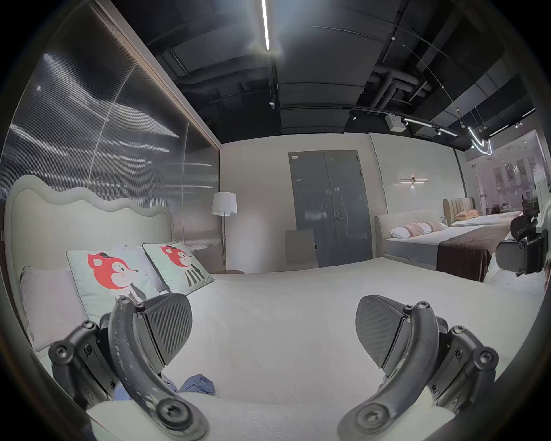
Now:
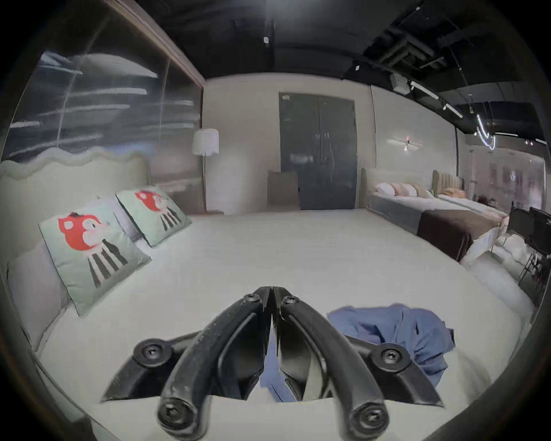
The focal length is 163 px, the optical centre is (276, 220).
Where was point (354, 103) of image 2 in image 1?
[357, 154]
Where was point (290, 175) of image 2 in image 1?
[306, 232]
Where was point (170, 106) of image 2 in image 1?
[190, 166]
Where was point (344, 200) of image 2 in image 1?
[361, 253]
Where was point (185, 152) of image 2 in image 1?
[206, 212]
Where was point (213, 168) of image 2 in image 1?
[233, 230]
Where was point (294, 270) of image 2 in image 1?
[314, 320]
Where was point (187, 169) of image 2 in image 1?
[208, 229]
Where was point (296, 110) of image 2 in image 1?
[305, 169]
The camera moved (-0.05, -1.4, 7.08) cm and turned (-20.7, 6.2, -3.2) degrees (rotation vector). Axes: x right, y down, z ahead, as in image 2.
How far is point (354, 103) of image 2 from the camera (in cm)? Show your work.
Match in image 1: (357, 154)
Lens distortion: too large to triangulate
Depth ≈ 237.4 cm
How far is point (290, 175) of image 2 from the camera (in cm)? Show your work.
Match in image 1: (306, 232)
Lens distortion: small
Without the rotation = (306, 232) rotated by (20.7, -6.2, 3.2) degrees = (290, 173)
Parallax in y = 173 - 175 = -2 px, too small to triangulate
Depth ≈ 193.8 cm
